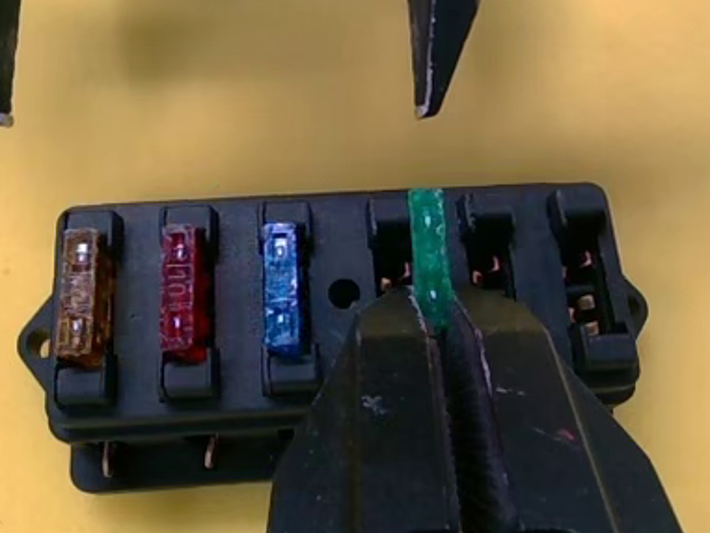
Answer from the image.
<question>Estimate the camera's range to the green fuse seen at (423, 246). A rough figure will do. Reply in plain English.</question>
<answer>10 centimeters, roughly.</answer>
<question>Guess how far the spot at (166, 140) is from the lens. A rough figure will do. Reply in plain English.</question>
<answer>It's roughly 15 centimeters from the lens.</answer>
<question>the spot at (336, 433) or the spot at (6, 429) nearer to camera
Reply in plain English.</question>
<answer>The spot at (336, 433) is nearer.</answer>
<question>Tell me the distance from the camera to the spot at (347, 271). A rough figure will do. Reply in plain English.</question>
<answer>Looks like 11 centimeters.</answer>
